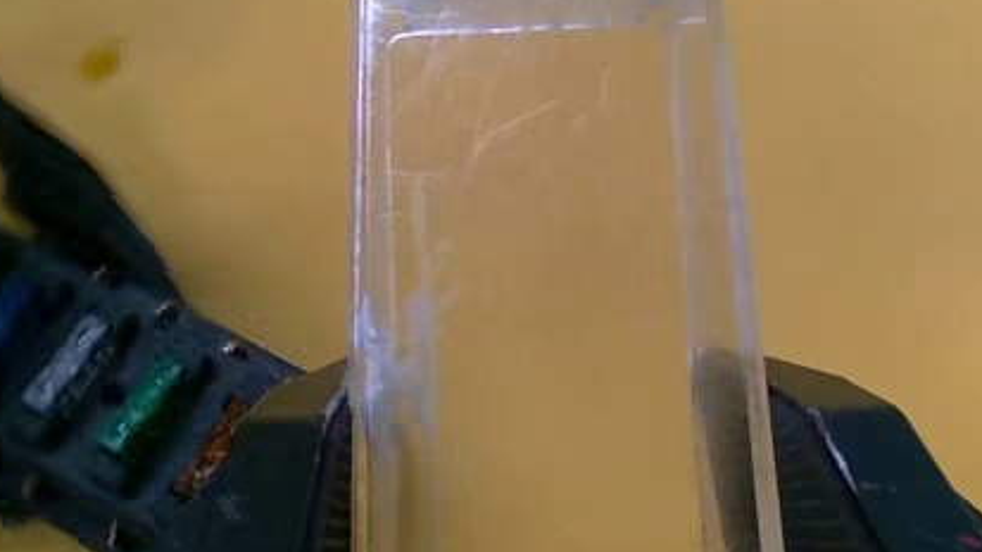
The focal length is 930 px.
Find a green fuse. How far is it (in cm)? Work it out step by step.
Location: (129, 434)
Opposite edges: (113, 453), (181, 365)
Apparent size = √((181 - 113)² + (453 - 365)²) = 111 px
Physical size ≈ 2.0 cm
Distance = focal length × physical size / apparent size = 930 × 2.0 / 111 = 16.8 cm
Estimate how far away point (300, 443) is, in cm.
7.4
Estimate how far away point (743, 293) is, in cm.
9.2
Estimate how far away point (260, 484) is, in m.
0.070
